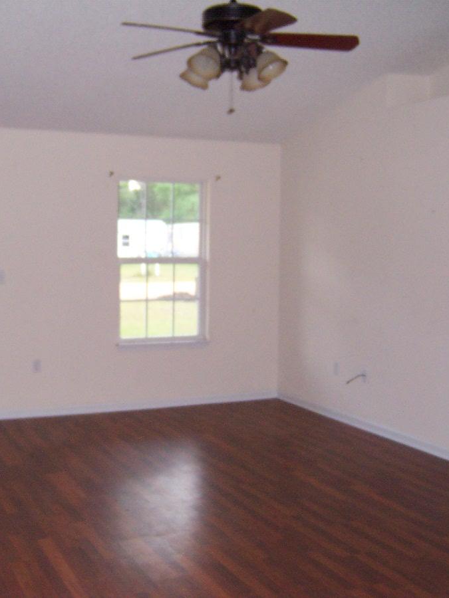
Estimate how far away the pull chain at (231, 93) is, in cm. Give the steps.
Endpoints: (232, 72), (230, 114)
Physical span ≈ 22.0 cm
Span in pixels = √((232 - 230)² + (114 - 72)²) = 42 px
Focal length ≈ 760 px
Depth = focal length × physical span / span in pixels = 760 × 22.0 / 42 = 398.1 cm
